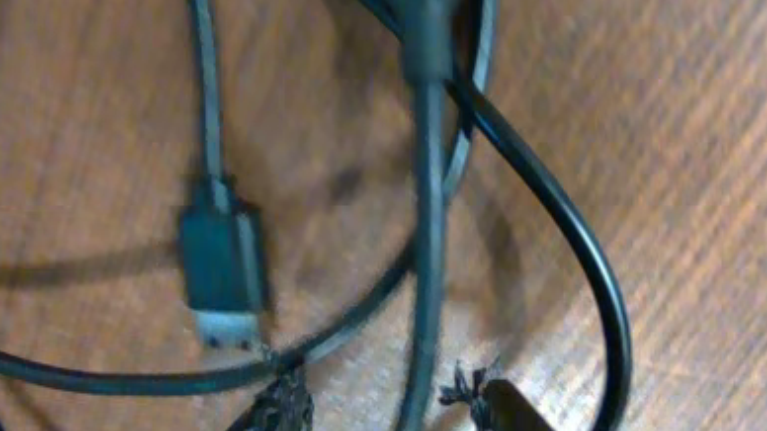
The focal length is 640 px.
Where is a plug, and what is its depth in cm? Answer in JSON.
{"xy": [218, 224], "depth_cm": 10.1}
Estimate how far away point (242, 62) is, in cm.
10.0
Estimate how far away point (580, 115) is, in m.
0.093
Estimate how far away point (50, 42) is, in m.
0.105
